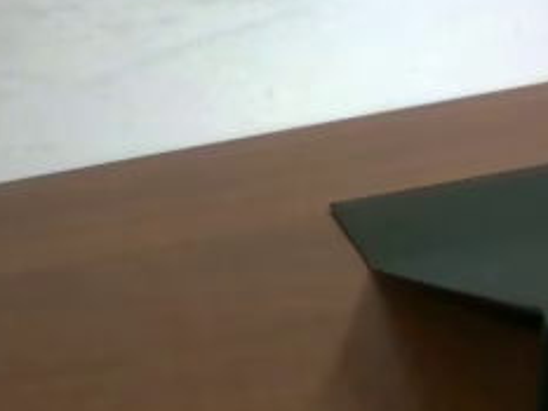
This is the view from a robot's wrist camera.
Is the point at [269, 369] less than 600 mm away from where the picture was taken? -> yes
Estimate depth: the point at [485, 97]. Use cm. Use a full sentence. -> From where the picture was taken, the point at [485, 97] is about 67.4 cm away.
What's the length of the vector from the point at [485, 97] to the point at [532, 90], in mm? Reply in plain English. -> Straight-line distance, the point at [485, 97] to the point at [532, 90]: 39 mm.
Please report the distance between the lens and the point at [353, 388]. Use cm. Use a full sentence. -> Relative to the camera, the point at [353, 388] sits at a depth of 36.5 cm.
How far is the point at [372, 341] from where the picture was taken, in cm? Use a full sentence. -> From the viewpoint of this photo, the point at [372, 341] is 39.6 cm away.
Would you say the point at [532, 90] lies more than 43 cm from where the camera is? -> yes
